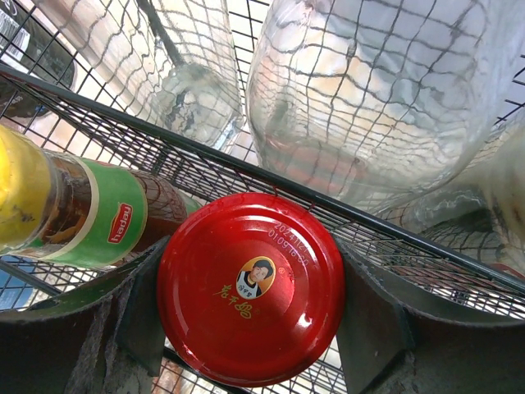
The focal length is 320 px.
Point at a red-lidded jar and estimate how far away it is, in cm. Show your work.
Position in the image: (250, 290)
Opposite edges: (157, 289), (344, 289)
Apparent span = 344 - 157 = 187 px
True span ≈ 6.4 cm
Distance = focal length * true span / apparent span = 320 * 6.4 / 187 = 11.0 cm
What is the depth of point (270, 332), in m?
0.107
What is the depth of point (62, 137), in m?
0.320
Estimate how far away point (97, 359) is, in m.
0.071
